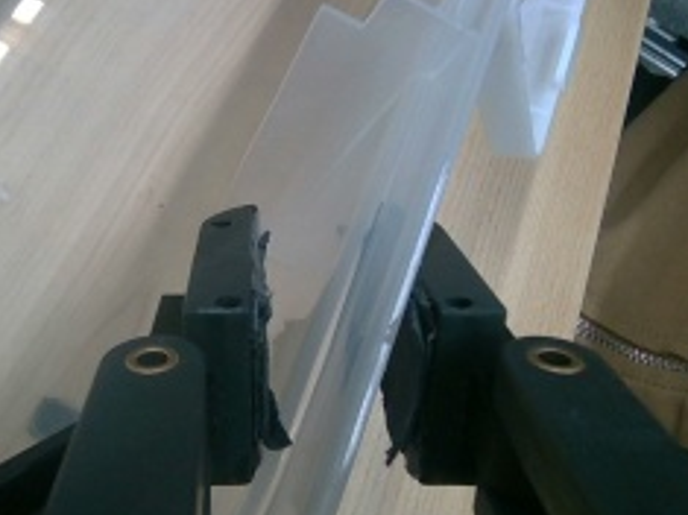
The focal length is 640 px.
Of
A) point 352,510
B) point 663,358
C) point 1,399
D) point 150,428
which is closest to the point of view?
point 150,428

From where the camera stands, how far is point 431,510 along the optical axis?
172mm

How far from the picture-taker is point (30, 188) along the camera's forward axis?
0.160 metres

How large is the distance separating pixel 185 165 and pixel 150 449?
0.129m

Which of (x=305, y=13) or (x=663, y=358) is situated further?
(x=663, y=358)

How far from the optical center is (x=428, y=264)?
0.316 feet

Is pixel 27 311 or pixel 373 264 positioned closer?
pixel 373 264

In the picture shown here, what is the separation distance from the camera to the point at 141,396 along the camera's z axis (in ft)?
0.221

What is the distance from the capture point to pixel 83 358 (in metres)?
0.152

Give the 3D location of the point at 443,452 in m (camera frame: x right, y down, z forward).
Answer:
(0.013, 0.027, 0.089)

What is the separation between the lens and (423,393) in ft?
0.284

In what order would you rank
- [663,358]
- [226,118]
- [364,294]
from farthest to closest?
[663,358] > [226,118] > [364,294]

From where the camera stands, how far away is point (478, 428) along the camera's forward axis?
8.7cm

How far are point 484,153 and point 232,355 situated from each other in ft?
0.510

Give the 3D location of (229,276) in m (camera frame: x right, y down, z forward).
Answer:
(-0.016, 0.003, 0.089)

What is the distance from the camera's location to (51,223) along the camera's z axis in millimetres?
159

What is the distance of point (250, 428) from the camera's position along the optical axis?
8.3 cm

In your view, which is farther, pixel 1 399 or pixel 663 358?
pixel 663 358

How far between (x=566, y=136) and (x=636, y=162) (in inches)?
3.65

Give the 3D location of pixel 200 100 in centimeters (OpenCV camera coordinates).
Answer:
(-4.3, -4.6, 18.6)

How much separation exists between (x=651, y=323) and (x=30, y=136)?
9.04 inches

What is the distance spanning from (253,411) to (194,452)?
0.024 m

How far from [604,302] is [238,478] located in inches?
8.37
